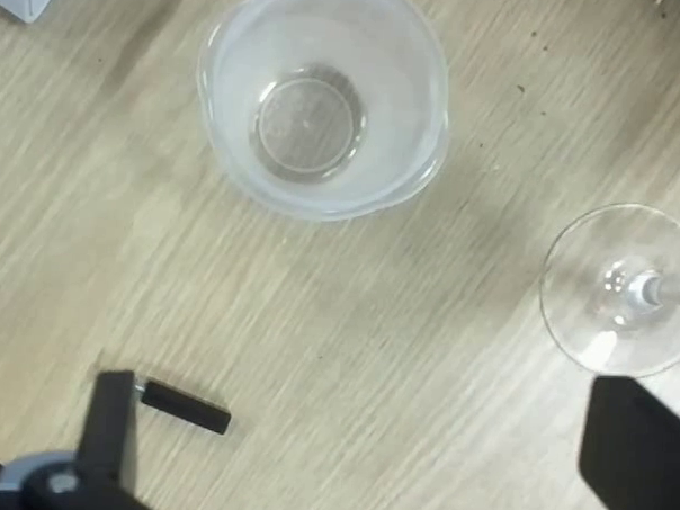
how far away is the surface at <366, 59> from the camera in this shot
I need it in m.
0.344
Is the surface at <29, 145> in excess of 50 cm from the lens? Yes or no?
No
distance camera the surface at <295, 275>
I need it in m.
0.378
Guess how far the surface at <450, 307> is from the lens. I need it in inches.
15.3
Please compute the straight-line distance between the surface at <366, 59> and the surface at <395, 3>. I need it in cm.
2.3
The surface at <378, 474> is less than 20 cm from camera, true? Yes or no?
No
